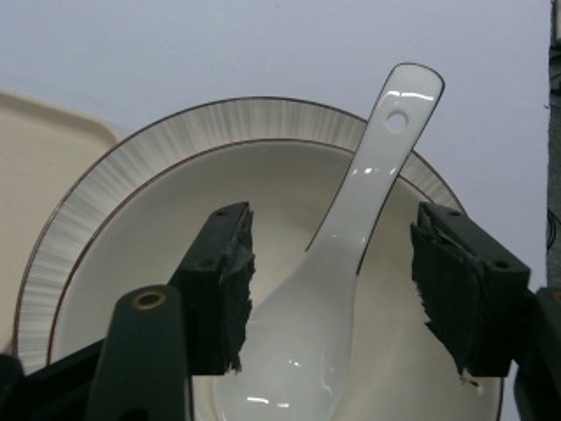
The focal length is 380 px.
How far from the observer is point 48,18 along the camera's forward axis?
27.5 cm

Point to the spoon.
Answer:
(342, 255)

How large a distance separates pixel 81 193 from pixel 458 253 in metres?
0.155

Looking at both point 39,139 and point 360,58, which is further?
point 360,58

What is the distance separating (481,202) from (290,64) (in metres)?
0.147

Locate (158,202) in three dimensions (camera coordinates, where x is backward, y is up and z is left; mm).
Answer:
(-121, 2, 38)

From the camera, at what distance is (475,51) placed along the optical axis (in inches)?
10.19

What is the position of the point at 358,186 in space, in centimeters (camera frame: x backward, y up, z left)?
(-12.2, 0.8, -2.5)

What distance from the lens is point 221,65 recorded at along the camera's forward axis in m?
0.251

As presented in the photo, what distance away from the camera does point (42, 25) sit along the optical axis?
0.271m

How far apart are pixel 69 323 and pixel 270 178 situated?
0.073 metres

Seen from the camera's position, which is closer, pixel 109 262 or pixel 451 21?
pixel 109 262

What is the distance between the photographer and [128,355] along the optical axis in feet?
0.184

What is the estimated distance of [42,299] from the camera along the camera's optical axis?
0.497 ft

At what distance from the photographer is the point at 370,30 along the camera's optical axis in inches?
10.56

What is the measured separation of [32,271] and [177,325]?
120 mm

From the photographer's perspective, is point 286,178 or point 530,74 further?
point 530,74

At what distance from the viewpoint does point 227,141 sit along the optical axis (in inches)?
7.80
